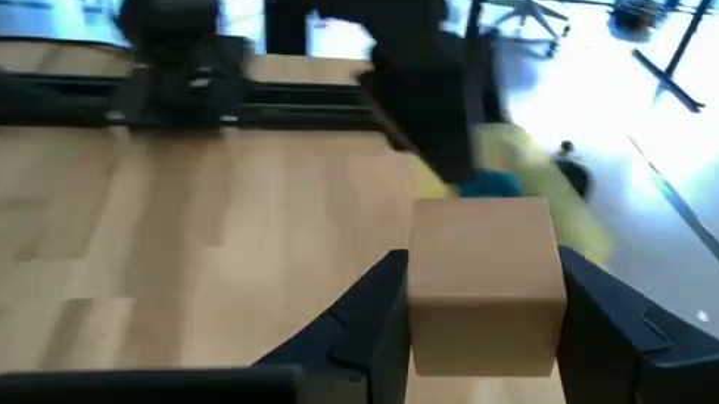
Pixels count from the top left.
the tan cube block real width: 1.1 inches.
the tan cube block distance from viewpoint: 3.4 inches.
